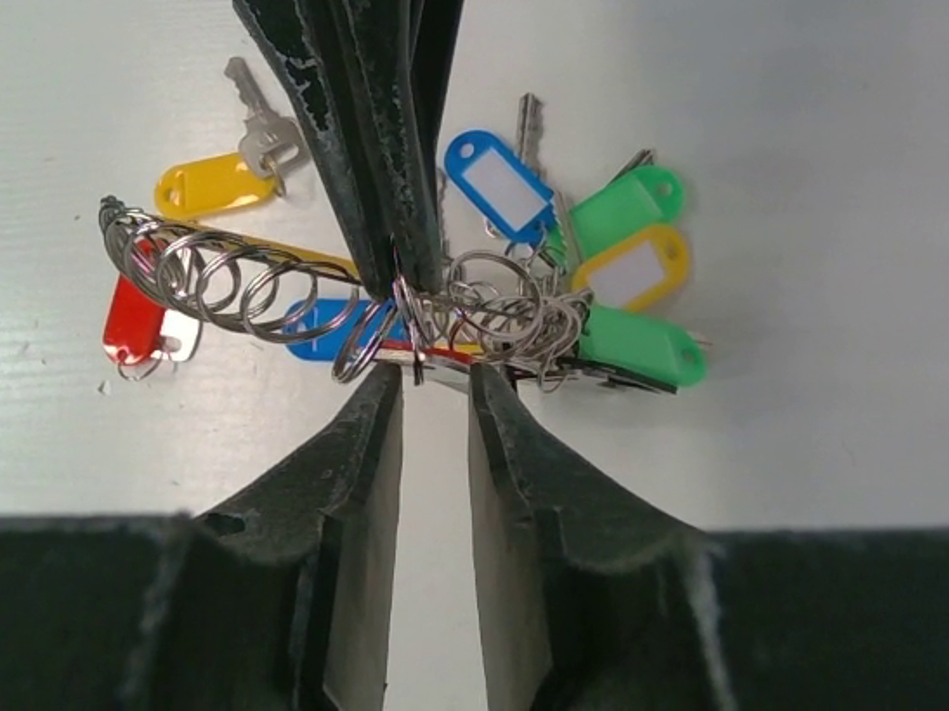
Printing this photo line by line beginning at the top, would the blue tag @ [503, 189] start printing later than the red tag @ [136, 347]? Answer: No
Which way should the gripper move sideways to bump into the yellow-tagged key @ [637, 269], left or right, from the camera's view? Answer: Right
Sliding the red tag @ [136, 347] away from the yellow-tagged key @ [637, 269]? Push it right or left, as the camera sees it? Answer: Left
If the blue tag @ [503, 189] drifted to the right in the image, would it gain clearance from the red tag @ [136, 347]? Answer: Yes
